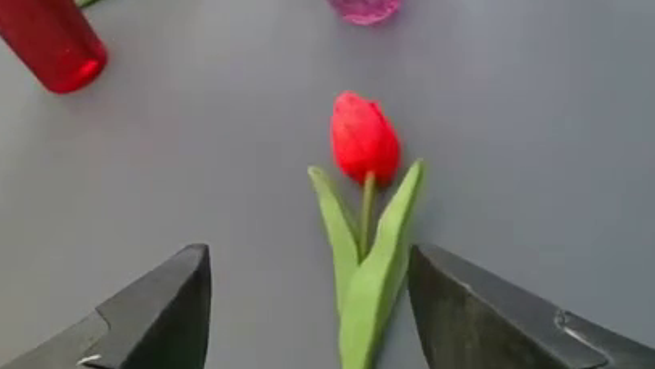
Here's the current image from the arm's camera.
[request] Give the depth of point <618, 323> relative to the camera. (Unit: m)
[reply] Close to 0.22 metres.
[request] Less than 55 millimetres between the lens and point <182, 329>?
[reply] nope
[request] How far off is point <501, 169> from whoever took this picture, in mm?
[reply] Estimated at 261 millimetres.
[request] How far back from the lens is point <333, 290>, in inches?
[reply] Roughly 9 inches from the viewpoint.
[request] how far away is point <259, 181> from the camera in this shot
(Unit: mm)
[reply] Point <259, 181> sits about 277 millimetres away.
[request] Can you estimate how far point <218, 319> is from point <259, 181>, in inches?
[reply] Roughly 3 inches.
